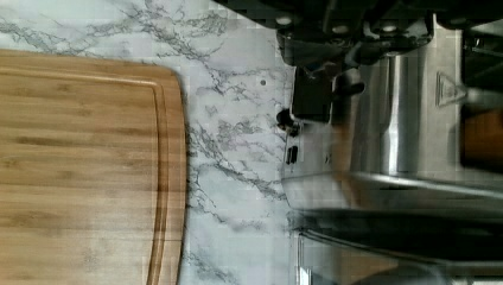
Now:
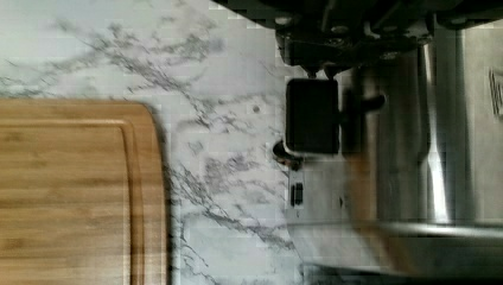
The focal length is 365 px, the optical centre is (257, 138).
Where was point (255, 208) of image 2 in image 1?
[256, 165]
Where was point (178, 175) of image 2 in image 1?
[196, 132]
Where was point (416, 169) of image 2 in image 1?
[379, 138]
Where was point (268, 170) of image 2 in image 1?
[269, 135]
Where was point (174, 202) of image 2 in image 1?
[192, 154]
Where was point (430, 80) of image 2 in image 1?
[397, 77]
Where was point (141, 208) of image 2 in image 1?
[167, 156]
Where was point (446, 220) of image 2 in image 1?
[395, 172]
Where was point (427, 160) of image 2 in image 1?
[388, 132]
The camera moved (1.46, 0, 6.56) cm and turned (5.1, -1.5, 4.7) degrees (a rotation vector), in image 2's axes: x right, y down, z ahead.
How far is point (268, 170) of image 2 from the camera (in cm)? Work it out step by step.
Same point in image 1: (269, 135)
Lens distortion: small
With the camera's turn undone = (269, 135) rotated by (-5.1, 1.5, -4.7) degrees = (280, 166)
Shift in x = 280 - 268 = 12 px
Pixels from centre = 280 - 257 = 23 px
Depth = (focal length × move right - pixels from centre × move ahead) / shift = (365 × 1.46 - 23 × 6.56) / 12 = (532.9 - 150.88) / 12 = 382.02 / 12 = 31.8 cm
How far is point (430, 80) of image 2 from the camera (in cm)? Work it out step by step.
Same point in image 1: (397, 77)
Lens distortion: small
With the camera's turn undone = (397, 77) rotated by (-5.1, 1.5, -4.7) degrees = (402, 98)
Shift in x = 402 - 430 = -28 px
Pixels from centre = 402 - 257 = 145 px
Depth = (focal length × move right - pixels from centre × move ahead) / shift = (365 × 1.46 - 145 × 6.56) / (-28) = (532.9 - 951.2) / (-28) = -418.3 / (-28) = 14.9 cm
